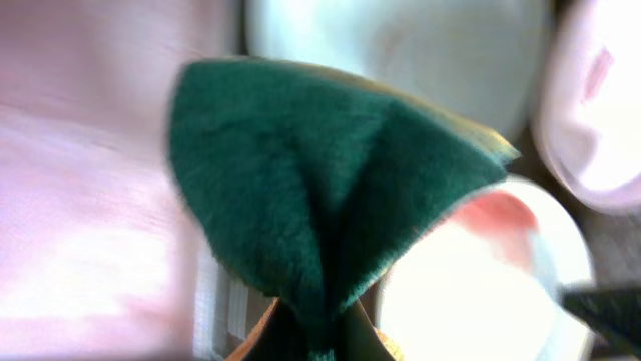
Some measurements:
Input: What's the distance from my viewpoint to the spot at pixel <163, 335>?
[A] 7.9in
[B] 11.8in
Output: A
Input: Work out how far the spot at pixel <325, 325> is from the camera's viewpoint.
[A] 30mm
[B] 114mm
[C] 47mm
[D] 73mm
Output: D
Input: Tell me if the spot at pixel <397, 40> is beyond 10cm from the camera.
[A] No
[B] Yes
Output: B
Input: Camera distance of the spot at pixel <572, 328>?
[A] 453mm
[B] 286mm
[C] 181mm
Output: B
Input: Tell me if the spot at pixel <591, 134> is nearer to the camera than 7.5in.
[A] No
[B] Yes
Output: A
